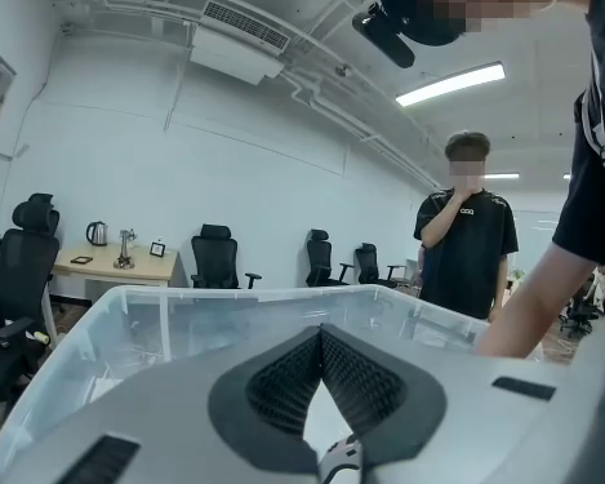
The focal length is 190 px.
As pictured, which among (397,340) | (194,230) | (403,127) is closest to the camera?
(397,340)

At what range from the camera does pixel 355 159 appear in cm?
321.9

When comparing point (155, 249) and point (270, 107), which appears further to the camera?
point (270, 107)

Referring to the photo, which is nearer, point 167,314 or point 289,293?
point 167,314

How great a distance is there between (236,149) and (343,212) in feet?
6.368

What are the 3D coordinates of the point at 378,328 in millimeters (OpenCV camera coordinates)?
(213, 250, 508)

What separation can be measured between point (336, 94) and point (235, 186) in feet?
6.543

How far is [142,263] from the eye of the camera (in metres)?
1.269

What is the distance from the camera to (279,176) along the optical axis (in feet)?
8.364

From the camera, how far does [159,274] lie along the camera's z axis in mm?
1157

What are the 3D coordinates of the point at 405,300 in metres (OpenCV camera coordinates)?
(0.273, 0.160, 0.470)

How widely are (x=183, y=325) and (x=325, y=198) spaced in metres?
2.867

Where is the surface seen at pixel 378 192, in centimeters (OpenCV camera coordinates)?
(152.9, -98.6, 365.0)

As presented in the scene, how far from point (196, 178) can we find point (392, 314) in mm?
2313

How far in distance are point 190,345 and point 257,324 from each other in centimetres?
13.5

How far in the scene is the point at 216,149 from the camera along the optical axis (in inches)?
82.05

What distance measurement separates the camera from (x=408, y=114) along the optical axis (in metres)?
2.126

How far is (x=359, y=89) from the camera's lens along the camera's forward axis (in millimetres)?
2283

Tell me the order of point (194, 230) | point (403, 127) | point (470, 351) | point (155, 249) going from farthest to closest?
1. point (403, 127)
2. point (194, 230)
3. point (155, 249)
4. point (470, 351)

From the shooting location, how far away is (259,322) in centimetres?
38.7

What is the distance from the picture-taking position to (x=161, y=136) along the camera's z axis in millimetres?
1736

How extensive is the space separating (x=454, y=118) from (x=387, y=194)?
207.5 cm

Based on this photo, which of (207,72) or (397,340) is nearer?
(397,340)
